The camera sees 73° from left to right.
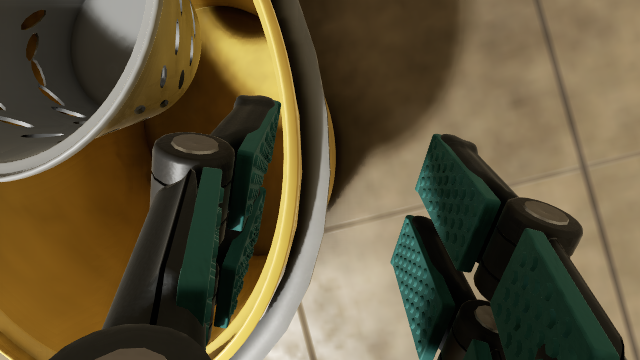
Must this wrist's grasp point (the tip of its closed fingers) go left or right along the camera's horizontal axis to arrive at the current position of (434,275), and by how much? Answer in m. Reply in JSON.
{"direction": "right", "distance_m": 0.025}

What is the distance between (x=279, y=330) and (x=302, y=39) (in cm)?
16.8

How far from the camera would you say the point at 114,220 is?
42.5cm

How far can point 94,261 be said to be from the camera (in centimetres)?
36.8

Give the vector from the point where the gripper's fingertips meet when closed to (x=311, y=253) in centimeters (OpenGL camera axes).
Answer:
(-1.1, -3.2, -11.7)

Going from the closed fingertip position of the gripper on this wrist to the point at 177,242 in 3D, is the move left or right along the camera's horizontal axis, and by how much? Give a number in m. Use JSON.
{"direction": "left", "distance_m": 0.026}

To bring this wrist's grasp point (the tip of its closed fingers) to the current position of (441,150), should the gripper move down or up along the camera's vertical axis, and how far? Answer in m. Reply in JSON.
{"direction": "up", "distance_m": 0.018}

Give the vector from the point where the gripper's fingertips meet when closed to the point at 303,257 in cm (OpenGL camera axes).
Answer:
(-1.6, -3.5, -11.7)

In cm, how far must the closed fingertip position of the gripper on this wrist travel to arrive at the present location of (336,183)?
36.0

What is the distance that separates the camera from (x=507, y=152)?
45.0cm

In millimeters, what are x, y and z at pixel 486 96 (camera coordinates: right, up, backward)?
(176, 88, -453)

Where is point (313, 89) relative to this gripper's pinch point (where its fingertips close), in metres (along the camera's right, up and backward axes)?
(-0.010, 0.061, -0.115)

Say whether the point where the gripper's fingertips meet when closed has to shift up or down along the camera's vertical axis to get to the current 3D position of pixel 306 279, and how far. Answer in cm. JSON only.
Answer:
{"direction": "down", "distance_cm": 4.7}

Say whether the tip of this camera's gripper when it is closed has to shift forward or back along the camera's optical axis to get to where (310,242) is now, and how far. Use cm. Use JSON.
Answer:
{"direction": "forward", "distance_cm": 11.6}

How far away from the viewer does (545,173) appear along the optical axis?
443 mm

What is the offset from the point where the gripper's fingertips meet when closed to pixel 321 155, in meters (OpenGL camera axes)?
(-0.006, 0.024, -0.115)

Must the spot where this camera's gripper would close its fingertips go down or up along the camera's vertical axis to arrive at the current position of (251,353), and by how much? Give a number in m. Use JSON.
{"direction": "down", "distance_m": 0.092}

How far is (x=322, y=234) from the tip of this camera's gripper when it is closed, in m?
0.119
